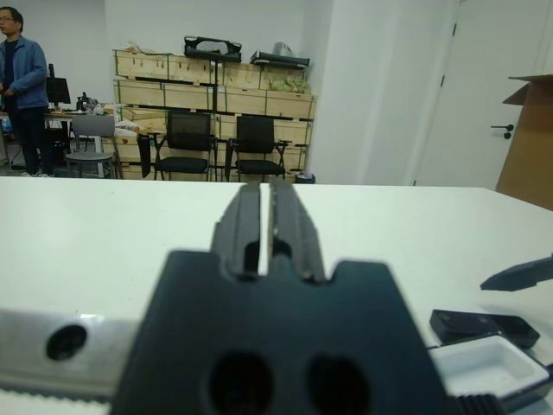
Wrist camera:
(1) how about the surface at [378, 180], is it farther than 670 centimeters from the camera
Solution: no
